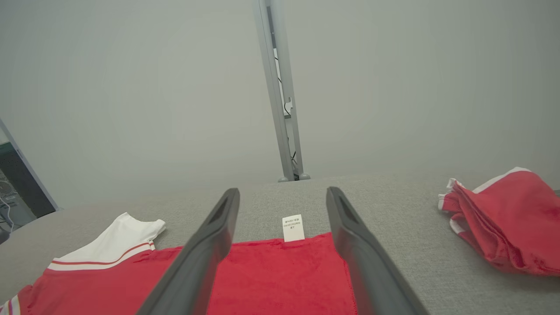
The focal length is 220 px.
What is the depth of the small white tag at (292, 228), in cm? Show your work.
True size ≈ 3.0 cm
Edge pixels: (290, 216), (294, 240)
Apparent size = sqrt((294 - 290)^2 + (240 - 216)^2) = 24 px
Distance = focal length * true size / apparent size = 220 * 3.0 / 24 = 27.5 cm
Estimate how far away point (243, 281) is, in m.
0.23
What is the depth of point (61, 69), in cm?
66.7
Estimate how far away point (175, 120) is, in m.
0.71
